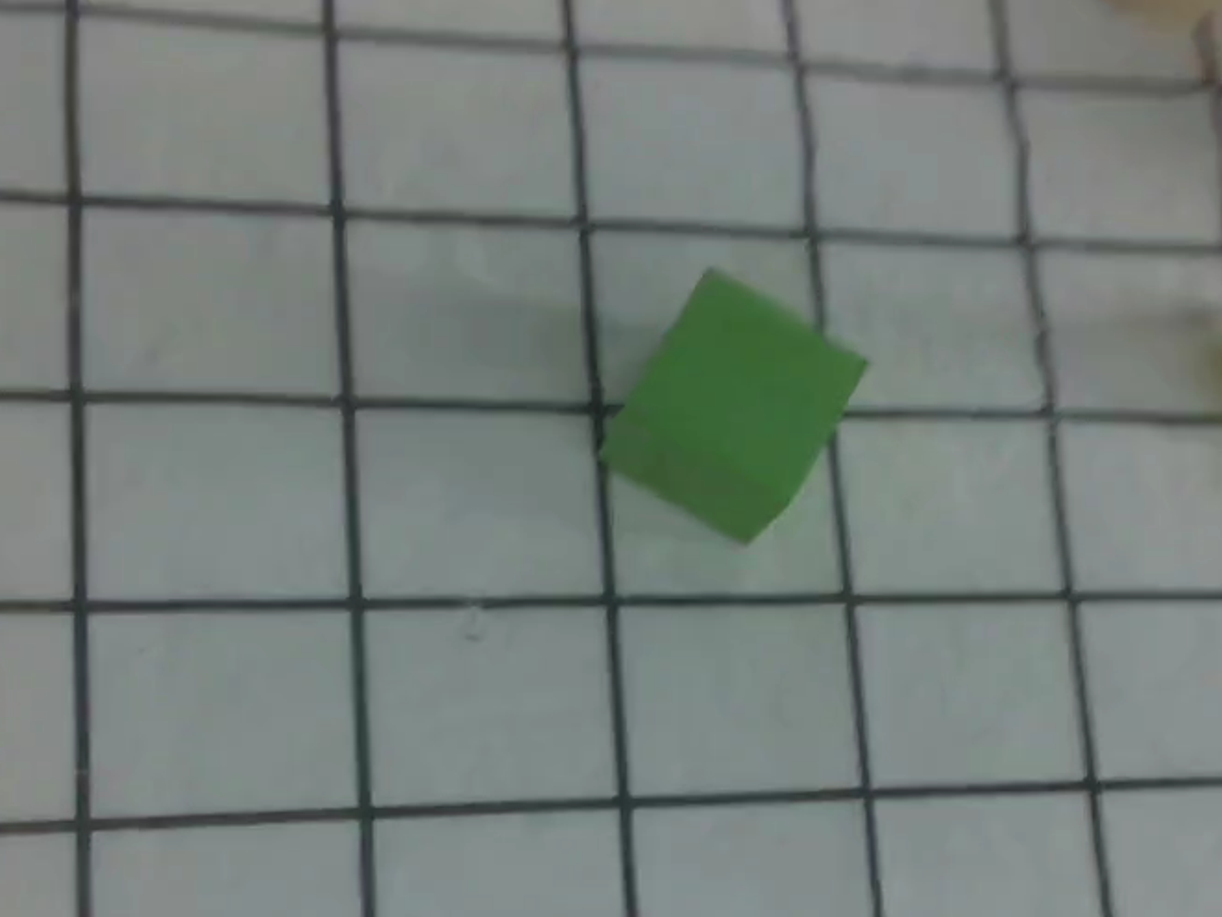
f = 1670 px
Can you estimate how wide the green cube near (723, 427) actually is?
3.6 cm
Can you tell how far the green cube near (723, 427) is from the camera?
31.0 cm
